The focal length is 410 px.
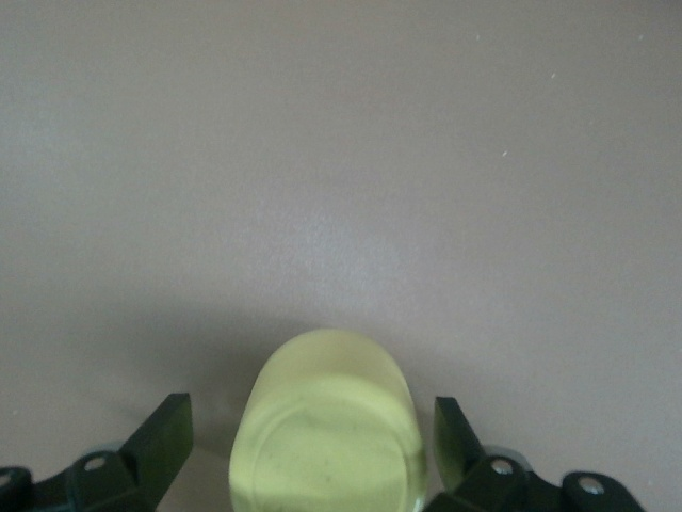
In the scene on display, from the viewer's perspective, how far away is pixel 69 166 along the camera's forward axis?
206 mm

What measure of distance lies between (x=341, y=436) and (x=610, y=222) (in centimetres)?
18.0

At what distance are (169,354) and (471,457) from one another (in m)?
0.144

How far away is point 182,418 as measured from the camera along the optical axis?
14.3 centimetres

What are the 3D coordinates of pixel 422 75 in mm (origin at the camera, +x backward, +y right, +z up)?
(-217, 42, 96)

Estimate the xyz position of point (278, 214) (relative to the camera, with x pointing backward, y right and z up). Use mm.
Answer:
(-205, -32, 21)

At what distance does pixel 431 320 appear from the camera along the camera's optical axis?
0.658 feet

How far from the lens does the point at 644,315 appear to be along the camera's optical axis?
20.4cm

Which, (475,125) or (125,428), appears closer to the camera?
(125,428)

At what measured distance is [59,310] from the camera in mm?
196

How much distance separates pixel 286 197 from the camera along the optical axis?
20.7cm

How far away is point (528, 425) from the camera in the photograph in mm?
195

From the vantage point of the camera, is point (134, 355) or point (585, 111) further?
point (585, 111)

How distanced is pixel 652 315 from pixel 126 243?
0.864 ft

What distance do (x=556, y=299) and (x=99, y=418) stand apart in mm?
227

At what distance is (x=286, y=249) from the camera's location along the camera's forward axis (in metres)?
0.203

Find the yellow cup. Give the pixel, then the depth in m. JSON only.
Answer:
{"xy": [328, 421], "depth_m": 0.114}
